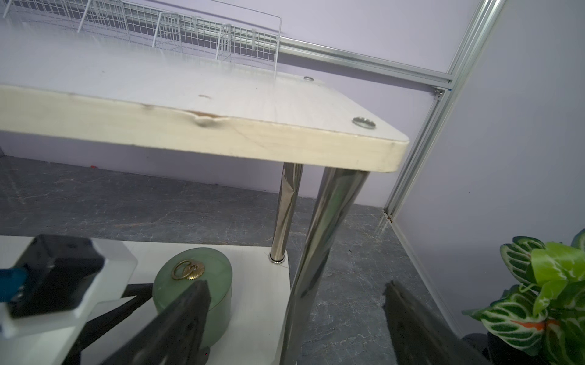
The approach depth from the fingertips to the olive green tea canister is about 105 millimetres.
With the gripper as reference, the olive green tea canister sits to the left.
